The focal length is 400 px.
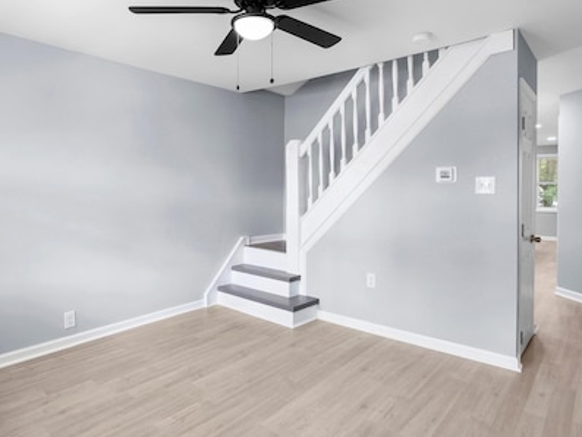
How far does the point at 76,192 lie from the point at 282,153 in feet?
8.99

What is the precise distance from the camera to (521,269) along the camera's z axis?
3.14 m

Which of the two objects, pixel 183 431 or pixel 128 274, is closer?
pixel 183 431

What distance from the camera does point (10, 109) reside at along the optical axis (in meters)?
2.65

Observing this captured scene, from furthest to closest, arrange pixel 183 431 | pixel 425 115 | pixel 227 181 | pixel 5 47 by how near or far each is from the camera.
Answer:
pixel 227 181, pixel 425 115, pixel 5 47, pixel 183 431

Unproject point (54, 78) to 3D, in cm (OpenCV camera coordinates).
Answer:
(-184, -109, 288)

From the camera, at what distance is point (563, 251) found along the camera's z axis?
5.05 meters

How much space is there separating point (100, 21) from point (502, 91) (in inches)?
113

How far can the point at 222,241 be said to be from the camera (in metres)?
4.43

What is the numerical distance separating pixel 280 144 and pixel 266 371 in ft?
10.0

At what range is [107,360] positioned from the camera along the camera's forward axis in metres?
2.94

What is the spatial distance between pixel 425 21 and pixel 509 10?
0.48m

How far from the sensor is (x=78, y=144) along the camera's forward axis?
3055 mm

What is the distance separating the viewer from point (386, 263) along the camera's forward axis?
3.63 meters

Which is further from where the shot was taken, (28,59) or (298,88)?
(298,88)

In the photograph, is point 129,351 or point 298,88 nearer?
point 129,351

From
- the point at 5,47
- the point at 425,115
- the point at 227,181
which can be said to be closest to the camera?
the point at 5,47

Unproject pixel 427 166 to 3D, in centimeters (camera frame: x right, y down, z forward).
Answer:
(110, -44, 337)

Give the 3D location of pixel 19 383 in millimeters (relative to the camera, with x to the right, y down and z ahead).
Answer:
(-1781, 1072, 2535)

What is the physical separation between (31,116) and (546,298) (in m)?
5.65

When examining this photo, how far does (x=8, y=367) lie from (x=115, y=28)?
8.20ft

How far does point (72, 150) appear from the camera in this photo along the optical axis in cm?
302

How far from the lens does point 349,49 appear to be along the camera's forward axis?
3163mm
